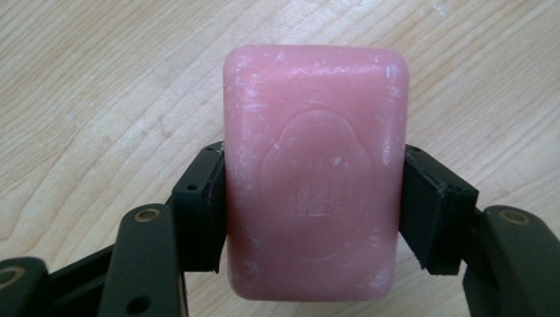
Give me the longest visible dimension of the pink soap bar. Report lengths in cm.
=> About 7.1 centimeters
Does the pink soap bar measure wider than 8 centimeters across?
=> No
